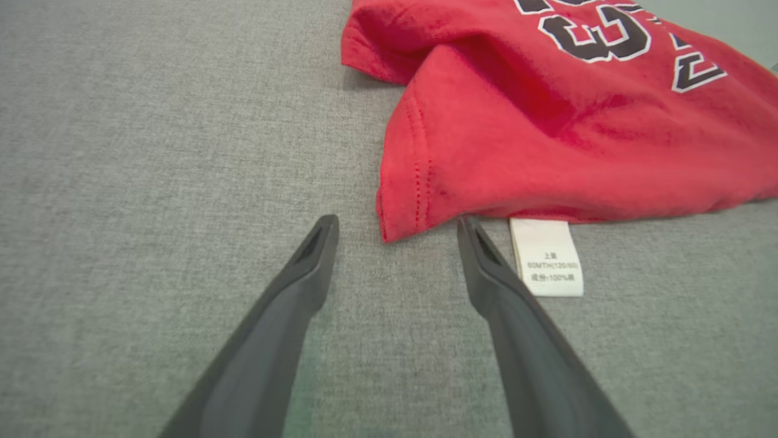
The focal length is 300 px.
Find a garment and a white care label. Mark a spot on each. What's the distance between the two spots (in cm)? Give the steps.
Garment: at (581, 114), depth ≈ 14.8 cm
White care label: at (544, 247), depth ≈ 12.3 cm
Difference in the image plane ≈ 7.2 cm
Depth difference = 14.8 - 12.3 = 2.5 cm
Distance = √(difference in the image plane² + depth difference²) = √(7.2² + 2.5²) = 7.6 cm
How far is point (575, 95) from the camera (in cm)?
14.3
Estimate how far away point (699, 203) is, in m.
0.145
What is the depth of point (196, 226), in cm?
10.4
